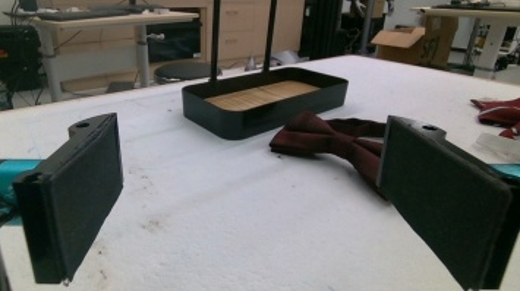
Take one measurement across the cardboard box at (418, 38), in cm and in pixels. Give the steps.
Physical span ≈ 56.4 cm
Opposite edges: (376, 33), (452, 43)
Span in the image = √((452 - 376)² + (43 - 33)²) = 77 px
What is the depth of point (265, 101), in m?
0.38
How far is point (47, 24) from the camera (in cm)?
128.8
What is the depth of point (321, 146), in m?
0.26
